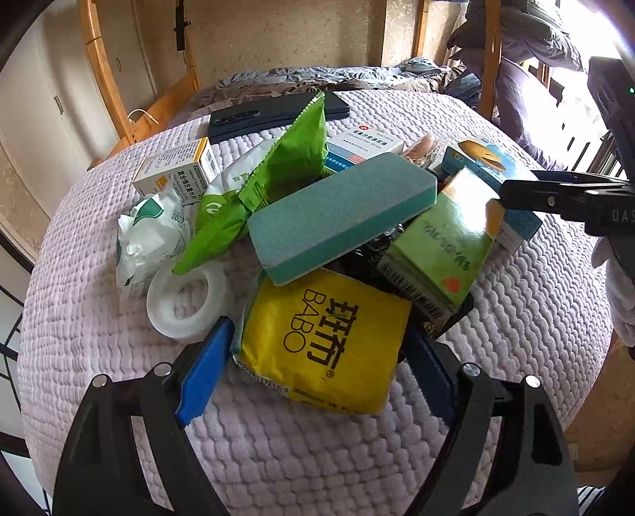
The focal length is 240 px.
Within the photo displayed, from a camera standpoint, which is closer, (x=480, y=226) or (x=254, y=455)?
(x=254, y=455)

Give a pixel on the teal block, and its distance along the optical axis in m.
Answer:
[341, 216], 0.102 m

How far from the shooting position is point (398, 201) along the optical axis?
0.323 ft

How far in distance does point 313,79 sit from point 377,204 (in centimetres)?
166.1

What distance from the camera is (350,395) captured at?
0.086m

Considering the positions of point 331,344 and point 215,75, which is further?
point 215,75

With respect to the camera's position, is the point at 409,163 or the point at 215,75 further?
the point at 215,75

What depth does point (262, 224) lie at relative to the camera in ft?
0.363

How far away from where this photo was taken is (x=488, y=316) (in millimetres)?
118

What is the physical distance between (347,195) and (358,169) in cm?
2.0

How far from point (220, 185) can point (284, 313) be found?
0.280 ft

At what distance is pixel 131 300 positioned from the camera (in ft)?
0.417

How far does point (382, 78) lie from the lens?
53.22 inches

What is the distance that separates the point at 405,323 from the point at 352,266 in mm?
43

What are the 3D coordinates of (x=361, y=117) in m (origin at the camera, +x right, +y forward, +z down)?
(0.054, 0.243, -0.164)

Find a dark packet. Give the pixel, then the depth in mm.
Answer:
(369, 254), 123 mm

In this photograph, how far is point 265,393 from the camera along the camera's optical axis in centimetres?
10.2

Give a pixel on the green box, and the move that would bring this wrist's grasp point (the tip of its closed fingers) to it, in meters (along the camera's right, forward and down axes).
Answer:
(441,246), offset (0.058, -0.030, -0.041)

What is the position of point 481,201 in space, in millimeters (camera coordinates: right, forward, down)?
(95, 112, -33)

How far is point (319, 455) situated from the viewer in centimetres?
8.5
